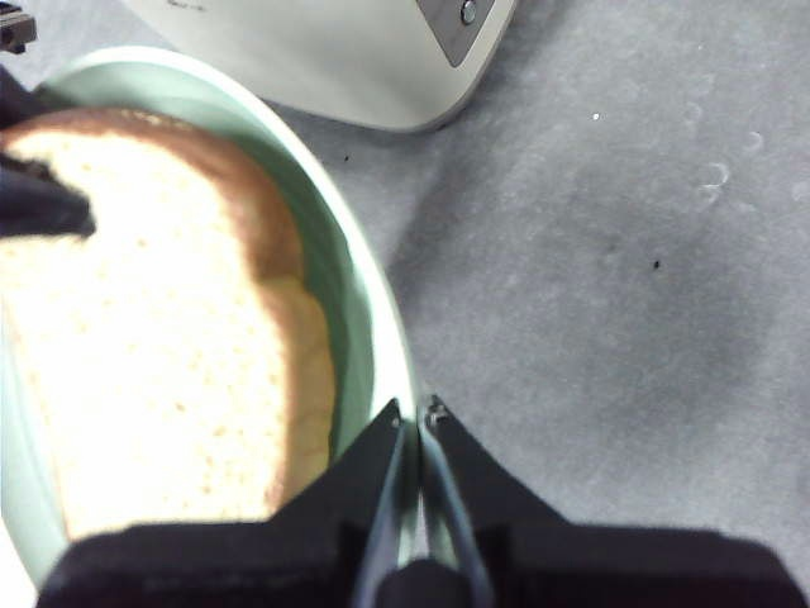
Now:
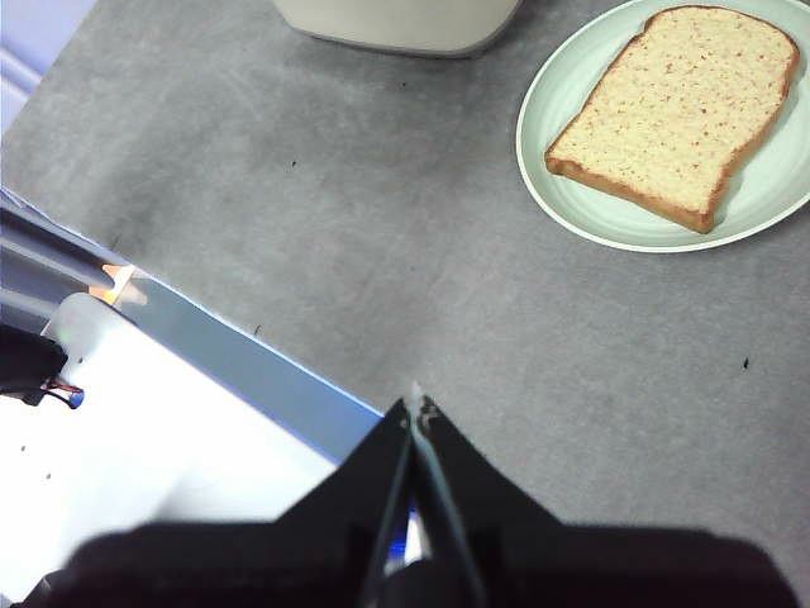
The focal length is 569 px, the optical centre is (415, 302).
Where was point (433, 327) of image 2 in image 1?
hidden
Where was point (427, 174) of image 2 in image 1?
hidden
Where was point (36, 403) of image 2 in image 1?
out of view
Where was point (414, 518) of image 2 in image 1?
moved
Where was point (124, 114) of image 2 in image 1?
hidden
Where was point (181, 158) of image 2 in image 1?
hidden
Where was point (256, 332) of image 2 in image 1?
hidden
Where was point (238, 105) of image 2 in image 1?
hidden
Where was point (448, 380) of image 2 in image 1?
hidden
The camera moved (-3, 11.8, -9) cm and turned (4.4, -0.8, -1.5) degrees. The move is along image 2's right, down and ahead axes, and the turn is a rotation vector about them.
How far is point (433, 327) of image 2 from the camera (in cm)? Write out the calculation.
Same point in image 1: hidden, so can't triangulate
Depth ≈ 40.5 cm
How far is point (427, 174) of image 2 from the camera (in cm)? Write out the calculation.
Same point in image 1: hidden, so can't triangulate
Depth ≈ 45.3 cm
